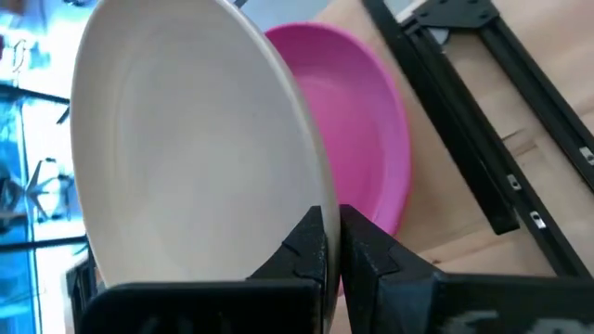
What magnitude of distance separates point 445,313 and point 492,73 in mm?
337

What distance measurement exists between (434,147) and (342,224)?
129mm

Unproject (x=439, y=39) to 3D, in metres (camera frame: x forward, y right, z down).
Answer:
(0.325, 0.149, -0.140)

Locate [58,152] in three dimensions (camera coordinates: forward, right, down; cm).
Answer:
(305.0, -249.3, -15.7)

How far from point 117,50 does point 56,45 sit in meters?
4.068

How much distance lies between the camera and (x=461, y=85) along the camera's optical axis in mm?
310

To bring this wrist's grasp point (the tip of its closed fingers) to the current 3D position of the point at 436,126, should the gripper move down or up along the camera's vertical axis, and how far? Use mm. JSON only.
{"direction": "up", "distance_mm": 41}

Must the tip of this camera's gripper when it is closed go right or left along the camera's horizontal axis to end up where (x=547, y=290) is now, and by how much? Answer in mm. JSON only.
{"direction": "right", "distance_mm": 18}

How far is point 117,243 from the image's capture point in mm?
198

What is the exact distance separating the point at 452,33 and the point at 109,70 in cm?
32.6

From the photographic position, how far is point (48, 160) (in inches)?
121.62

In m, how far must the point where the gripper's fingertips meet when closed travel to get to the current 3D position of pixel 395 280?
0.052

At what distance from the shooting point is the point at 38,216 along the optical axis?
9.493 feet

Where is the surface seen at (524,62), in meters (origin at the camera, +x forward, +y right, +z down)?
(0.282, 0.210, -0.100)

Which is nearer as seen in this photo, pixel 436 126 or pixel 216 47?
pixel 216 47

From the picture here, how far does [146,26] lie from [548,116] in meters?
0.326

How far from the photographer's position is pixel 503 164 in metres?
0.284

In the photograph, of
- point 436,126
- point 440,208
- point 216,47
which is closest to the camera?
point 216,47

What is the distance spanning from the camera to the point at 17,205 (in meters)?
2.880

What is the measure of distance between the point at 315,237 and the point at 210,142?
0.353ft

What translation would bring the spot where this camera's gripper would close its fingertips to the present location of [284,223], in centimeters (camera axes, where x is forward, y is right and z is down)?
(2.5, -1.8, 0.6)

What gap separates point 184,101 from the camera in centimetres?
17.0

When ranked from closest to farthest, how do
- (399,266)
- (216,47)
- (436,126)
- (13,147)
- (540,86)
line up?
1. (399,266)
2. (216,47)
3. (436,126)
4. (540,86)
5. (13,147)

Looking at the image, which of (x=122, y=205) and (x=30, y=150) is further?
(x=30, y=150)

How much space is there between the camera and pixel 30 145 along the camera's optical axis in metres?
3.099

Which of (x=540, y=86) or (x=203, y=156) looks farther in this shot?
(x=540, y=86)

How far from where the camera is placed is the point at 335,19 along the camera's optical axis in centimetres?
23.7
